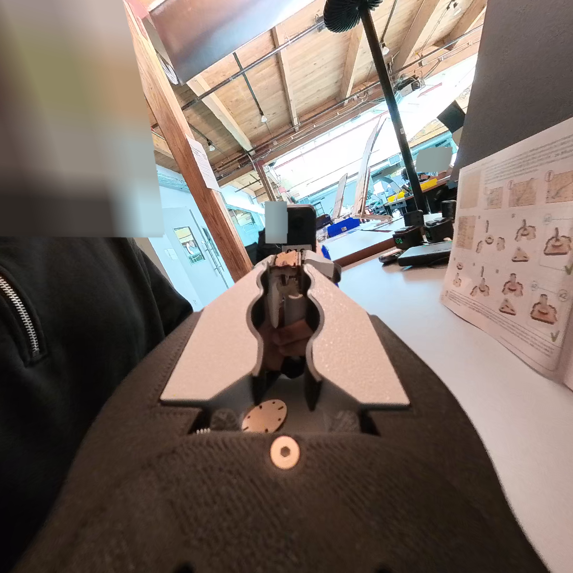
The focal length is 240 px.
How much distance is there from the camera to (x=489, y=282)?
0.775ft

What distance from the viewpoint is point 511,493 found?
0.122 meters

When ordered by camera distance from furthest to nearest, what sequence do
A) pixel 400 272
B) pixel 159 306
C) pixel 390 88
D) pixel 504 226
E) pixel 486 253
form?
pixel 390 88
pixel 400 272
pixel 159 306
pixel 486 253
pixel 504 226

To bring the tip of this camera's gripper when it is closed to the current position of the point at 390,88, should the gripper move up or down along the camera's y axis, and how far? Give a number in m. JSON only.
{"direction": "up", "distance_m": 1.114}

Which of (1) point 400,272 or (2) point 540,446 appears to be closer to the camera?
(2) point 540,446

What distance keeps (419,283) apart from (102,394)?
47.4 centimetres

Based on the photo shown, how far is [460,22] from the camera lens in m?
4.472

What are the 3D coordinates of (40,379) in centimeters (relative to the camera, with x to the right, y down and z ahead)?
(-21.0, 7.9, 20.5)

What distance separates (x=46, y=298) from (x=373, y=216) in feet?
4.275

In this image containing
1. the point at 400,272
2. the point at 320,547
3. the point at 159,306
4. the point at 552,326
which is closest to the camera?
the point at 320,547

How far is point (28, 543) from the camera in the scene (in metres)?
0.174

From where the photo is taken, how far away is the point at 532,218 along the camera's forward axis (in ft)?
0.606

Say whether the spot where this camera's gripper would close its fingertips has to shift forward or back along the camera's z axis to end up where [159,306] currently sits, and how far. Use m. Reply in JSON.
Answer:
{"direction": "forward", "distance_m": 0.234}

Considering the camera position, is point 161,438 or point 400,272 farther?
point 400,272

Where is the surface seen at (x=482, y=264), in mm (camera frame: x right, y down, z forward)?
(203, -23, 249)

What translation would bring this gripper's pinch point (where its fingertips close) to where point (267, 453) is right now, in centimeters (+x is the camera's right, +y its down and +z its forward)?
(-0.4, 4.9, -10.3)

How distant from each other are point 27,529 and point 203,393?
251mm

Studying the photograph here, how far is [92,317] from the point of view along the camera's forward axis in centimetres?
25.0

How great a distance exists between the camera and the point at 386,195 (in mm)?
4953

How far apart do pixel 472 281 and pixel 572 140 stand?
0.146 meters

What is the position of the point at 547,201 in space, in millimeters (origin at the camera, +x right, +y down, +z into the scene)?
(186, -60, 171)

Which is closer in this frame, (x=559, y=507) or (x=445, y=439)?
(x=445, y=439)

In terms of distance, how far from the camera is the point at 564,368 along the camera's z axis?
0.527 ft

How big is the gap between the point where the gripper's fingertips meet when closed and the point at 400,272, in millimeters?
445

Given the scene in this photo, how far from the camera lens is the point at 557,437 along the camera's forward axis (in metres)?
0.136

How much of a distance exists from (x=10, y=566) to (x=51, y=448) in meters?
0.068

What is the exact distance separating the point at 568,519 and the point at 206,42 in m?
2.838
